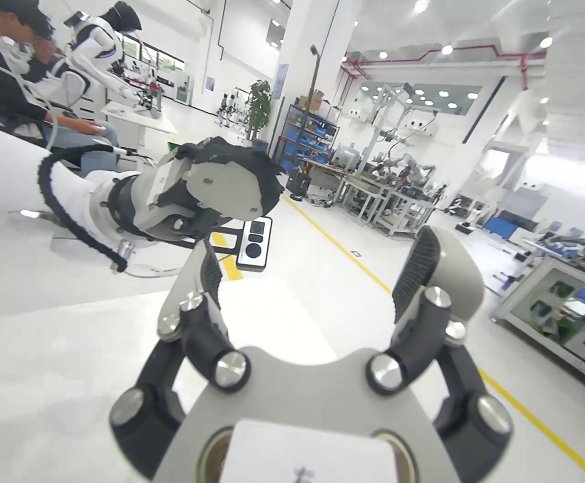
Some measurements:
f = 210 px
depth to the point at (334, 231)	3.1 m
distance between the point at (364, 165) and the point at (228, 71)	5.1 m
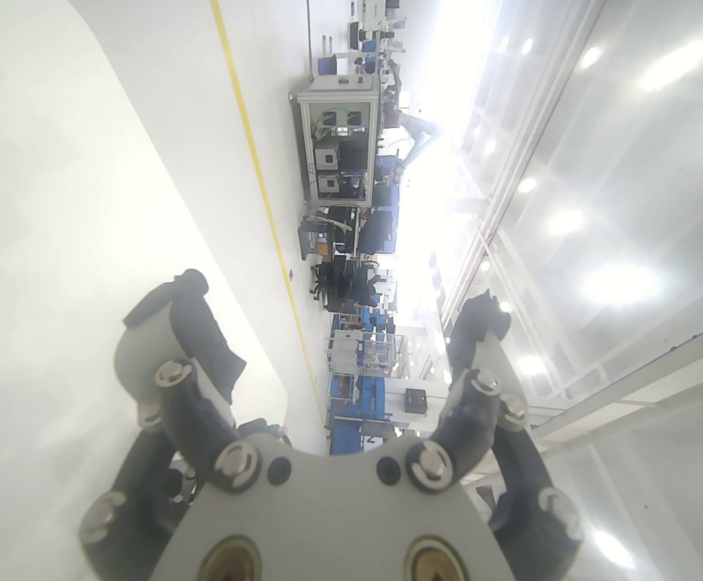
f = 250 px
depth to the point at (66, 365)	0.2 m
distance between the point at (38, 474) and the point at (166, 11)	1.6 m
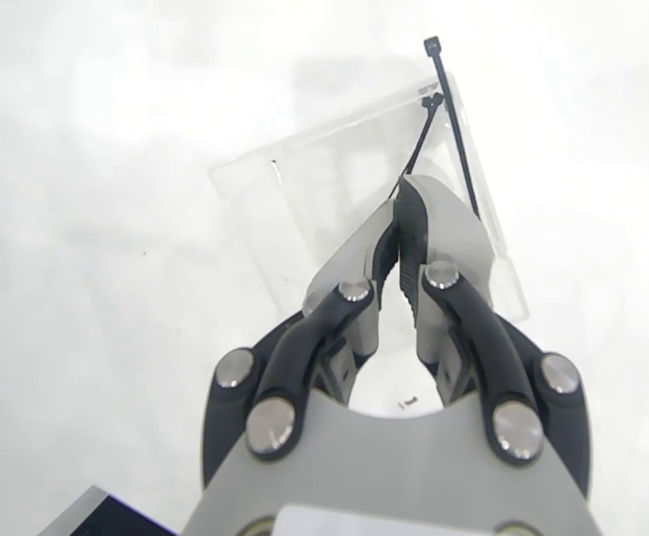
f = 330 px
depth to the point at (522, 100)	0.1 m
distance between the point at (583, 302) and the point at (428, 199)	0.1 m
